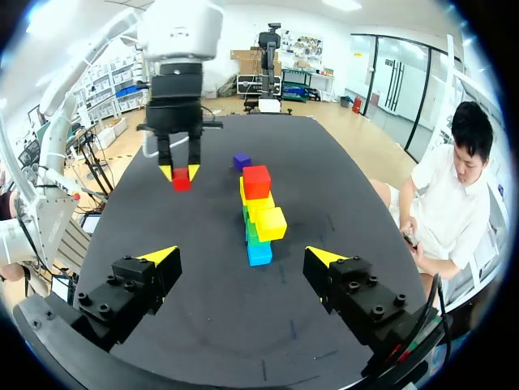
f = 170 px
Input: Looking from the bottom of the picture upward, is the purple cube at (242, 160) seen earlier than the yellow cube at (271, 223)?
Output: no
Input: Suppose the purple cube at (242, 160) and the yellow cube at (271, 223) traded spots. Would the purple cube at (242, 160) then be nearer the camera than the yellow cube at (271, 223)?
Output: yes
Input: Someone ordered these by distance from the lens, farthest first: the yellow cube at (271, 223), then the purple cube at (242, 160). Is that correct or wrong?
Output: wrong
Input: Discarding the one that sits lower in the picture, which of the yellow cube at (271, 223) or the purple cube at (242, 160) is kept?
Output: the purple cube
